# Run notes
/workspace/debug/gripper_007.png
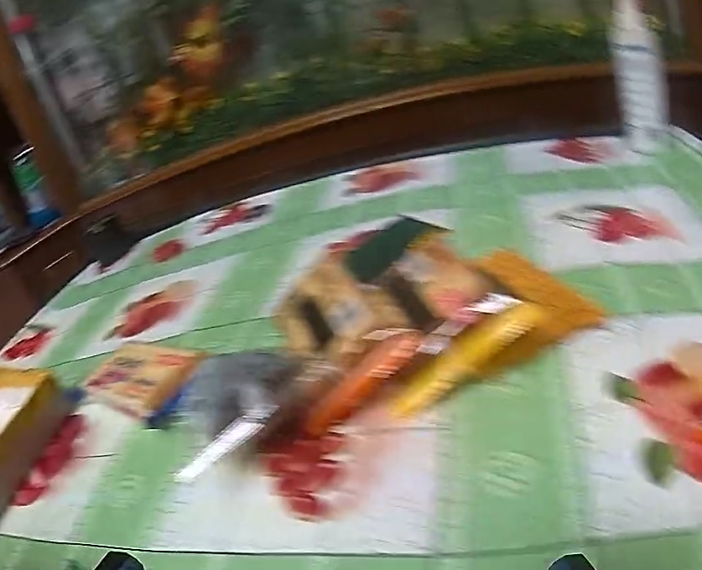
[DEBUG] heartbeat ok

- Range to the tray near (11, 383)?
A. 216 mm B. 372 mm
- B
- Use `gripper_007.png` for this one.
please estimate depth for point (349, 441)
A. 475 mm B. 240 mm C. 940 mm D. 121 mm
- B
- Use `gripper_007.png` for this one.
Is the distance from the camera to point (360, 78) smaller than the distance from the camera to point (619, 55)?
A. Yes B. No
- B
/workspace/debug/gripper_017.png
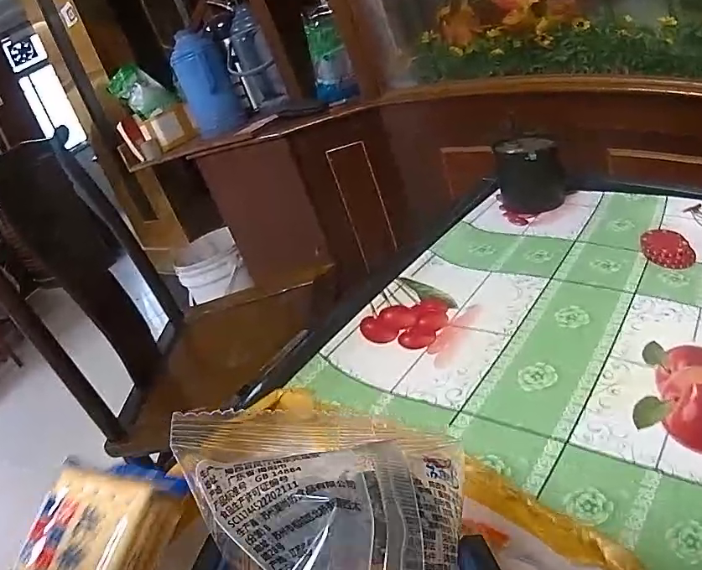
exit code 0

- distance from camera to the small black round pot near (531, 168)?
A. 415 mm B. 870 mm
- A
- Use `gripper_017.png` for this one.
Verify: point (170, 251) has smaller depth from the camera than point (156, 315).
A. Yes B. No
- B
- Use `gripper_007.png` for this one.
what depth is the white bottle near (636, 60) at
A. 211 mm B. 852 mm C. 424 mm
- C
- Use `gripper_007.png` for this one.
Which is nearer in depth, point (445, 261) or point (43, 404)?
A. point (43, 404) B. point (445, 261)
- B
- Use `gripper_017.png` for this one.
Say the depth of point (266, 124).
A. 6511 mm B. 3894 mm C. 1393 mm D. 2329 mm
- C
